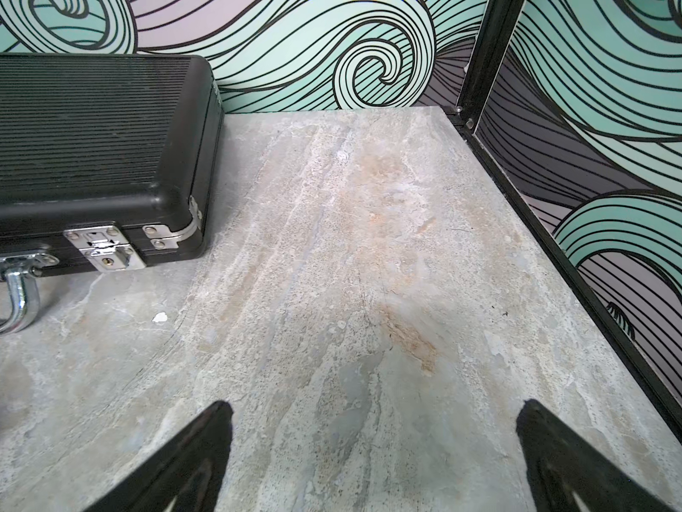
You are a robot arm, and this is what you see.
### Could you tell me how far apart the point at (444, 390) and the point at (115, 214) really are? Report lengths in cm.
23.6 centimetres

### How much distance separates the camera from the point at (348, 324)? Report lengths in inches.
8.3 inches

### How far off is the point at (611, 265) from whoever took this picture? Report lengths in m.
0.246 metres

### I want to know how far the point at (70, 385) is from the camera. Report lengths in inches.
7.2 inches

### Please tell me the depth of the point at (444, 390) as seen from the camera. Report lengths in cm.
18.5 centimetres

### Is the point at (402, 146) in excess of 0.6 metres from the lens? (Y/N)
N

